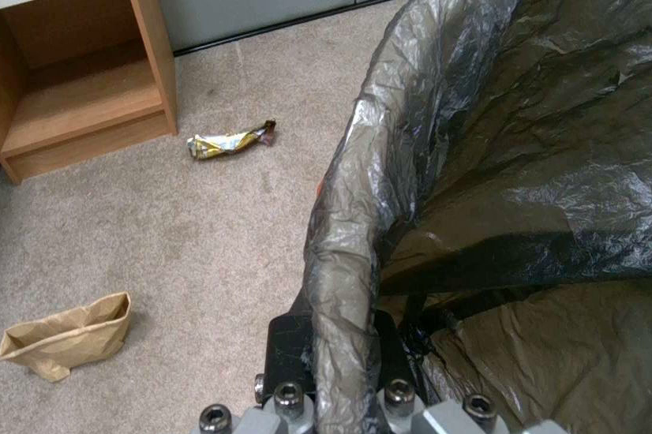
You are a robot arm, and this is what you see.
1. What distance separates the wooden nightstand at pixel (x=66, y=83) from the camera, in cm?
~104.7 cm
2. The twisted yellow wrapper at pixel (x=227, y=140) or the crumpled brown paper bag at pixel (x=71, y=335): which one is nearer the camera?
The crumpled brown paper bag
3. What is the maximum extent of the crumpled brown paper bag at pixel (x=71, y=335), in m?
~0.204 m
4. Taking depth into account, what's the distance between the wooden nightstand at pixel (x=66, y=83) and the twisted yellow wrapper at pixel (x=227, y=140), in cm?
~50.9 cm
